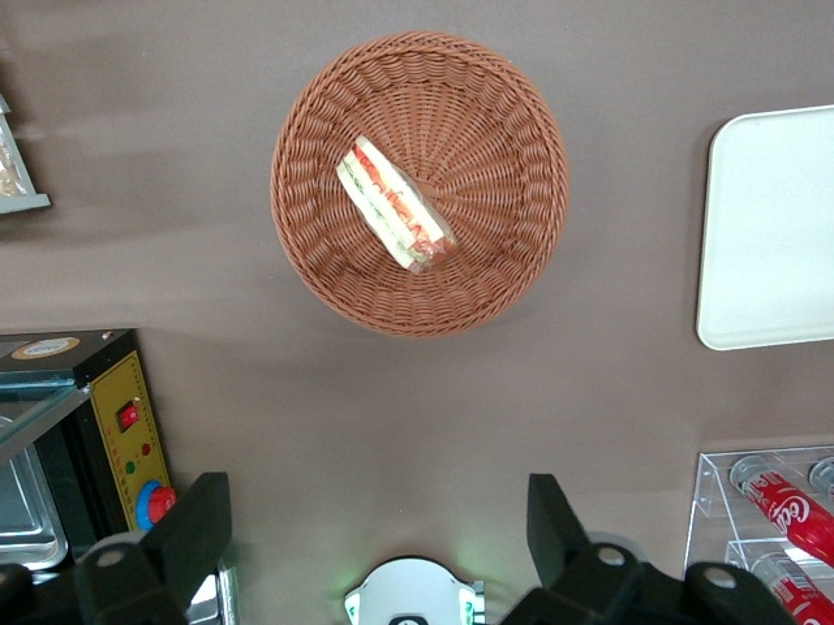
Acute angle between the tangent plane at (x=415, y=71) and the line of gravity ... 28°
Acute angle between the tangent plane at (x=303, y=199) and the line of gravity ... 31°
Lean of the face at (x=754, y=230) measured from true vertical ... 90°
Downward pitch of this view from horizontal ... 72°
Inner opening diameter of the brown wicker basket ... 0.274 m
